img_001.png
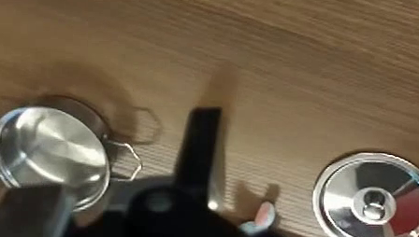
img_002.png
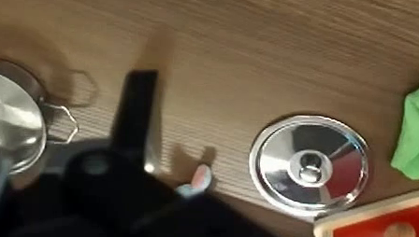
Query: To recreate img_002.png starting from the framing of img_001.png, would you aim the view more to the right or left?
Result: right
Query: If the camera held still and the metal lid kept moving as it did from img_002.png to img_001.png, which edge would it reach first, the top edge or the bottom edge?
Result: the bottom edge
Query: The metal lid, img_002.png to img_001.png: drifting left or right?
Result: right
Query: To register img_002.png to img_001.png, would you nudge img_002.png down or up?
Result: down
